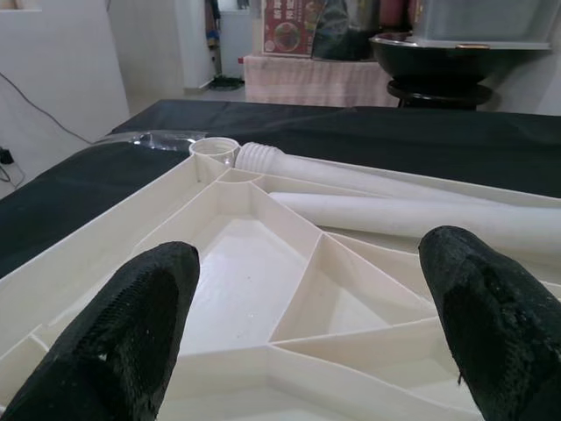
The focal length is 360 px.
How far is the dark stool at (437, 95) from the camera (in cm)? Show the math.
True size ≈ 23.4 cm
Edges: (389, 93), (489, 98)
Apparent size = √((489 − 389)² + (98 − 93)²) = 100 px
Depth = focal length × true size / apparent size = 360 × 23.4 / 100 = 84.2 cm
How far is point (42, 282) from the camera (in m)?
0.22
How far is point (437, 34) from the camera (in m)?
0.81
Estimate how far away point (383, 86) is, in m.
1.13
